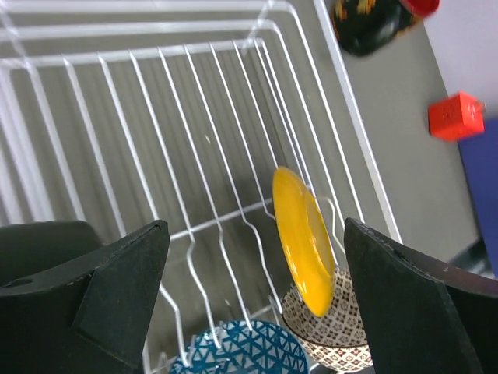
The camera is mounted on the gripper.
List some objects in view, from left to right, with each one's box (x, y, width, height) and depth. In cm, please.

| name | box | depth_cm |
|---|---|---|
| white wire dish rack | [0, 0, 400, 374] | 31.2 |
| blue patterned bowl | [170, 320, 140, 54] | 29.1 |
| brown speckled bowl | [282, 268, 91, 104] | 32.1 |
| dark jar | [331, 0, 109, 56] | 43.5 |
| red cube | [429, 91, 56, 51] | 50.8 |

